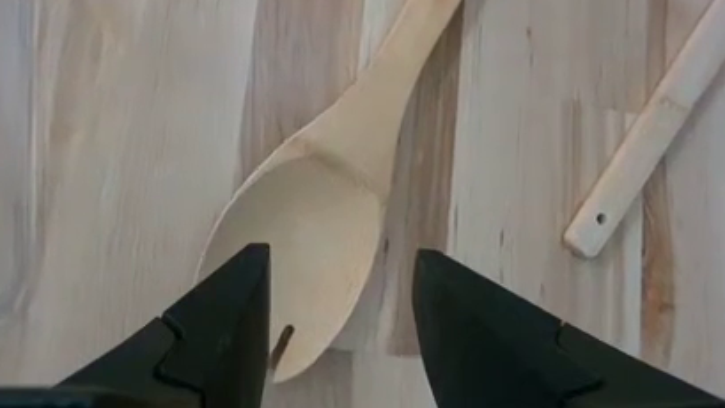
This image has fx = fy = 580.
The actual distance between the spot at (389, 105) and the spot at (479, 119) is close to 4.2 cm.
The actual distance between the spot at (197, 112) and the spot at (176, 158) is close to 2.0 cm.
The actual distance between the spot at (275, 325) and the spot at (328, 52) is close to 11.2 cm.
